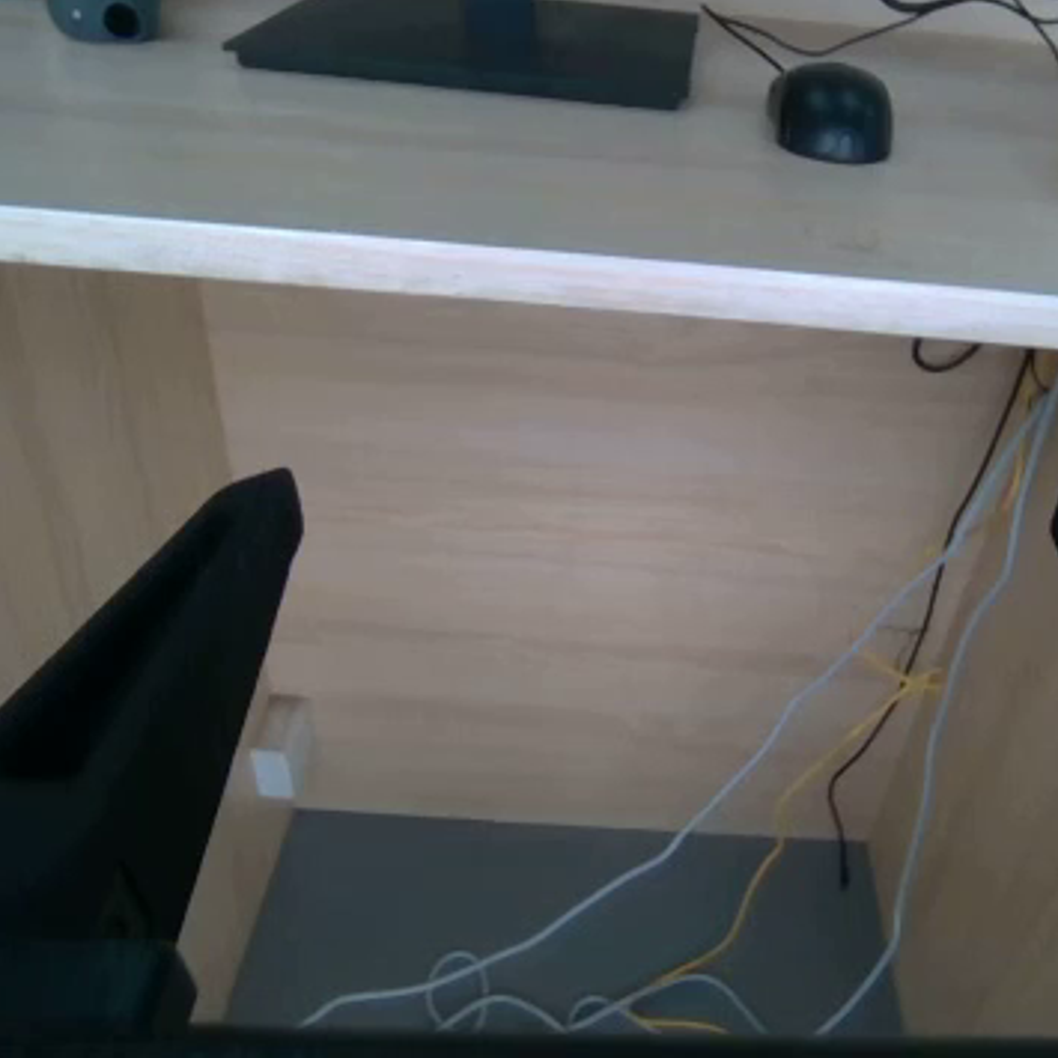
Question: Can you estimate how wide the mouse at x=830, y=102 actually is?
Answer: 0.051 m

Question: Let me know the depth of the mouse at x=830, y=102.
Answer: 0.412 m

